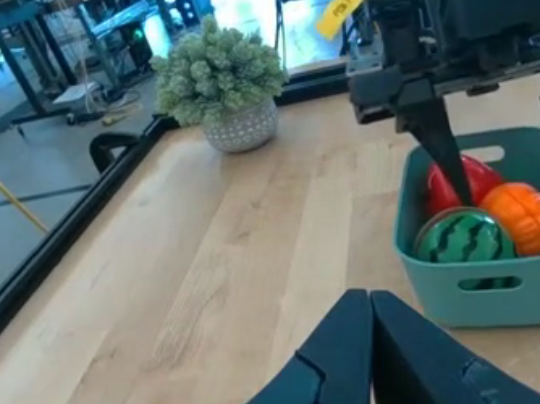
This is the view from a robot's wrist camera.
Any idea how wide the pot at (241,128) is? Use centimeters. 4.8
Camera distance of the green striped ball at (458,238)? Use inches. 11.7
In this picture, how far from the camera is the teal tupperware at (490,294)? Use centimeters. 29.3
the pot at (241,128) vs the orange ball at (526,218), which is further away pot
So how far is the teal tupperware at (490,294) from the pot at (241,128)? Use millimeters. 385
